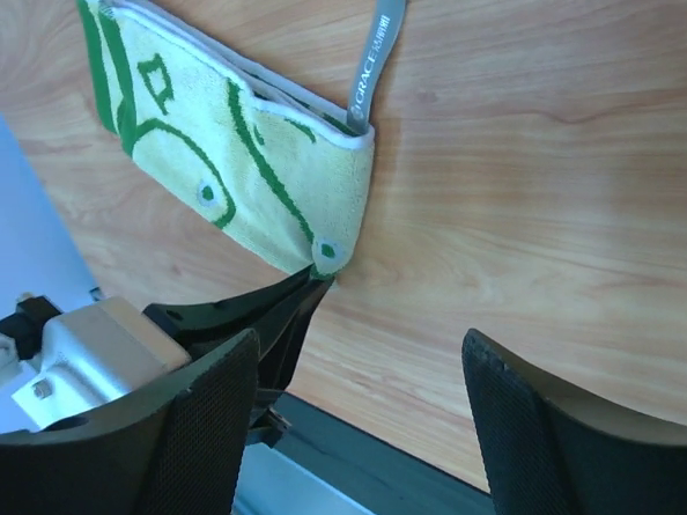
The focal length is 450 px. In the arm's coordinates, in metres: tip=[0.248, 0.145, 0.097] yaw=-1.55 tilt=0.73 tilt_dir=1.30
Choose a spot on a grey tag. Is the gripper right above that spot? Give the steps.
Grey tag: at (384, 31)
Going straight down, the gripper lands at: (487, 230)
Error right in the image: about -0.058 m
Error up in the image: about 0.073 m
Image right, in the arm's axes = (cos(yaw), sin(yaw)) = (cos(-1.55), sin(-1.55)) = (0.021, -1.000)
Image up, in the arm's axes = (-sin(yaw), cos(yaw)) = (1.000, 0.021)
Move = error right * image right + error up * image up = -0.058 * (0.021, -1.000) + 0.073 * (1.000, 0.021) = (0.072, 0.060) m
New position = tip + move = (0.248, 0.145) + (0.072, 0.060) = (0.320, 0.205) m
Distance to move = sqrt(0.072^2 + 0.060^2) = 0.094 m
Lined up (within 0.02 m)? 0.094 >= 0.02, so no
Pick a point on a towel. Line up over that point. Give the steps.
Towel: at (260, 155)
Going straight down, the gripper lands at: (487, 230)
Error right in the image: about -0.136 m
Error up in the image: about 0.003 m
Image right, in the arm's axes = (cos(yaw), sin(yaw)) = (cos(-1.55), sin(-1.55)) = (0.021, -1.000)
Image up, in the arm's axes = (-sin(yaw), cos(yaw)) = (1.000, 0.021)
Move = error right * image right + error up * image up = -0.136 * (0.021, -1.000) + 0.003 * (1.000, 0.021) = (0.000, 0.136) m
New position = tip + move = (0.248, 0.145) + (0.000, 0.136) = (0.248, 0.281) m
Distance to move = sqrt(0.000^2 + 0.136^2) = 0.136 m
Already lined up (within 0.02 m)? 0.136 >= 0.02, so no
